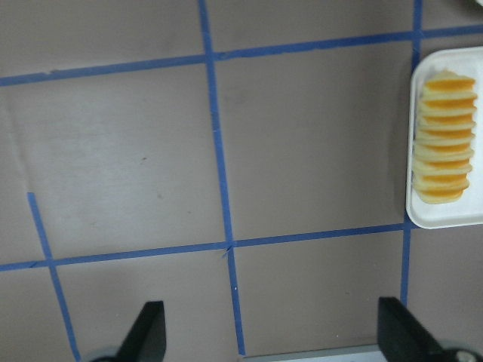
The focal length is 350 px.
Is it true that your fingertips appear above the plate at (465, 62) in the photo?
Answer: Nope.
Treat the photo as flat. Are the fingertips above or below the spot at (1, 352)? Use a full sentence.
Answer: The fingertips appear above the spot at (1, 352) in the photo.
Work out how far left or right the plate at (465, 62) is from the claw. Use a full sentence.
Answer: The lateral move that lines the hand up with the plate at (465, 62) is 24.6 centimeters right.
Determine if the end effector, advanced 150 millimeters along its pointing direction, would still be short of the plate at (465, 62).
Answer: yep
